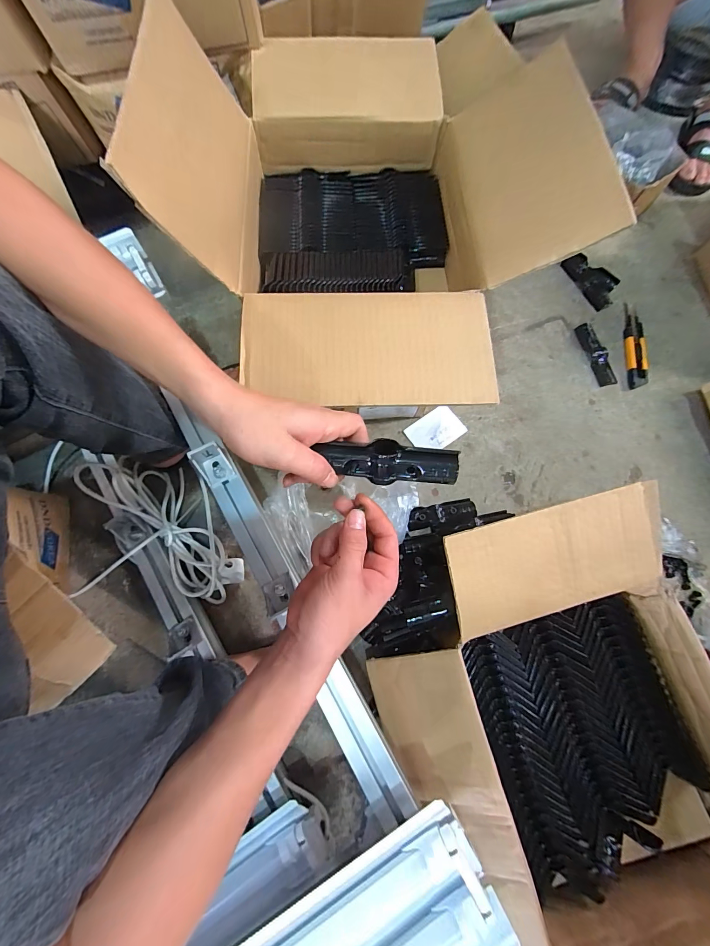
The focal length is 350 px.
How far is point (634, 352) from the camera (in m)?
0.656
